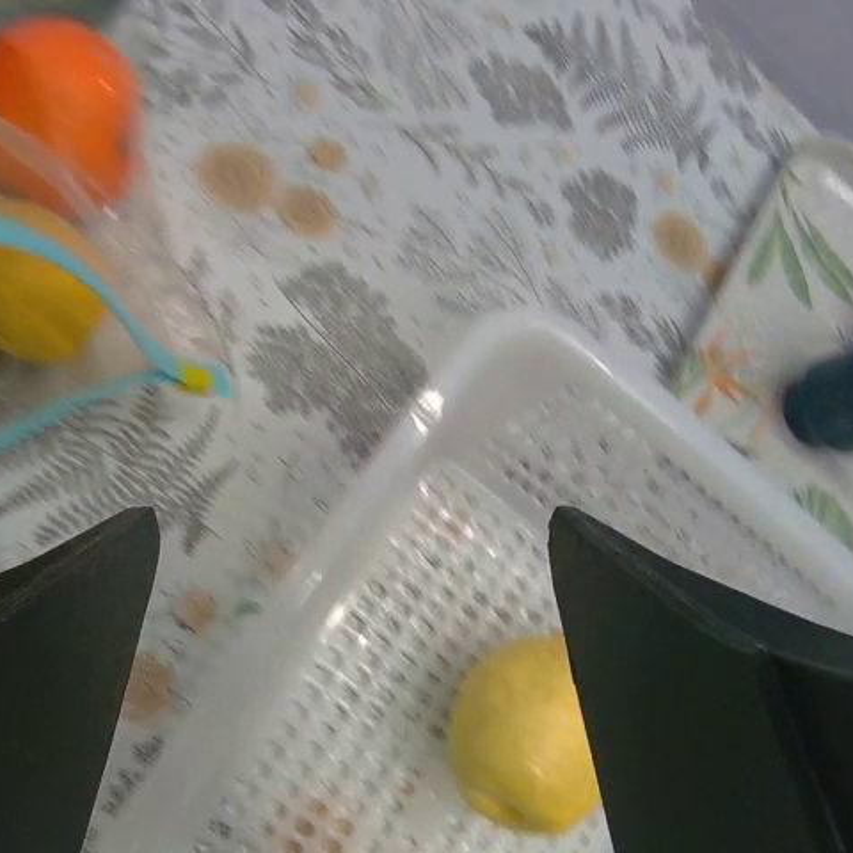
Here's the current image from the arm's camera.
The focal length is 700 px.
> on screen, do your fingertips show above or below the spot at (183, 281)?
Below.
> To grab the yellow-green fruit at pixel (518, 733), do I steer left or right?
Right.
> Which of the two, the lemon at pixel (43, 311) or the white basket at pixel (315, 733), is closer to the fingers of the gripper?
The lemon.
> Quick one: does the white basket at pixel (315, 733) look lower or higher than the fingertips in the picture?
Lower.
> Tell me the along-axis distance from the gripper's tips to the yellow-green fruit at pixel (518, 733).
9 mm.
